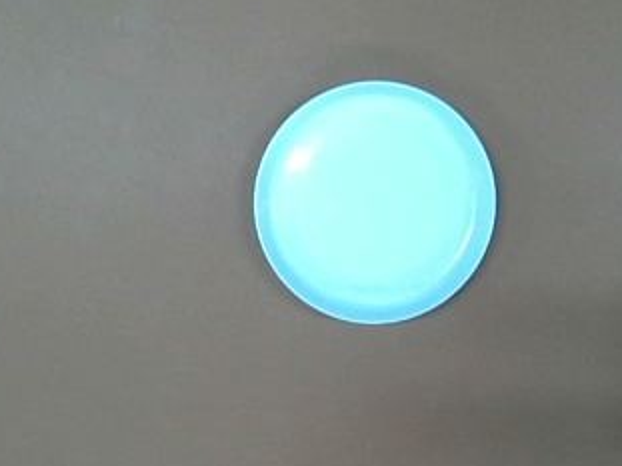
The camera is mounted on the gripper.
The real-world distance between the spot at (139, 73) and the blue plate seen at (377, 205) is approximately 21 centimetres.
The straight-line distance between the spot at (233, 57) and the spot at (39, 237) is 21 centimetres.
The blue plate seen at (377, 205) sits 61 centimetres from the camera.
